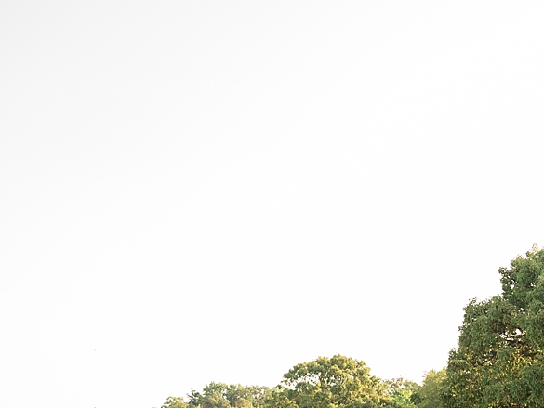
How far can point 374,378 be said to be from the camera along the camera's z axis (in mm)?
62990

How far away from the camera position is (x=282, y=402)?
64.3m

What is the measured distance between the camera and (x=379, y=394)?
60836 millimetres

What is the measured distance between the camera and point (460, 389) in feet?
76.0

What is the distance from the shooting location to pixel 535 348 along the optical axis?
847 inches

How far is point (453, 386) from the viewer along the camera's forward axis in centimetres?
2335

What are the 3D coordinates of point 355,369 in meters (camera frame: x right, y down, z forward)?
(7.12, 14.24, 61.83)

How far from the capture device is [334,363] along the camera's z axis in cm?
6195

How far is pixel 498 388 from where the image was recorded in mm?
20993

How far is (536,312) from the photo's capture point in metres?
20.7
